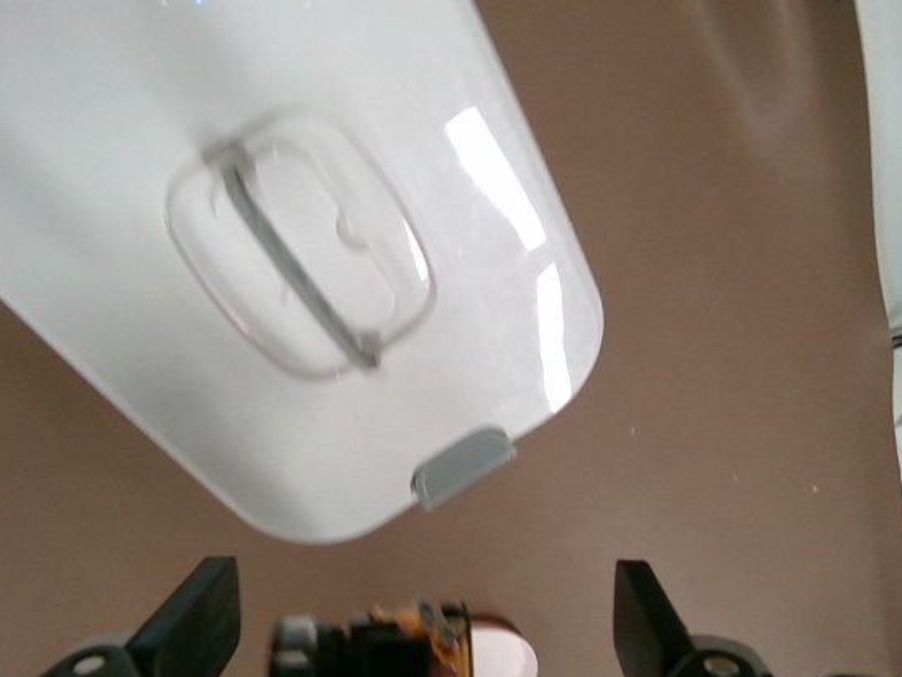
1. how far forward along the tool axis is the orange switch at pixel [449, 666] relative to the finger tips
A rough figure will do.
Around 4 in to go.
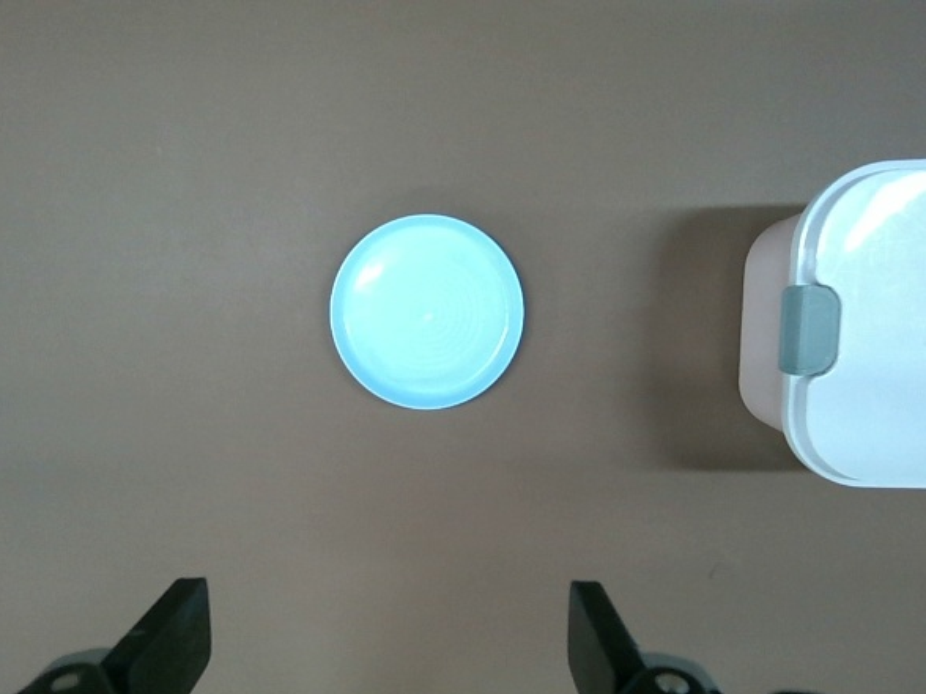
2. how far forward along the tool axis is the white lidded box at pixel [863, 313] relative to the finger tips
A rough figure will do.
Around 11 in to go.
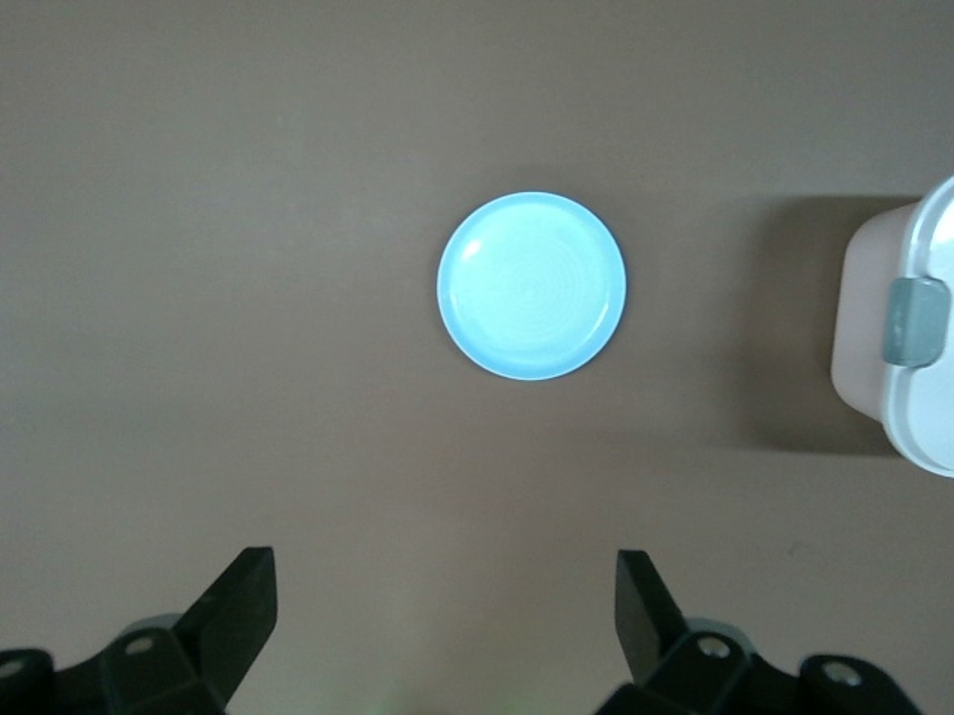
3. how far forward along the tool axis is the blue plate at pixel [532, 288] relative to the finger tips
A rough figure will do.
Around 17 in to go.
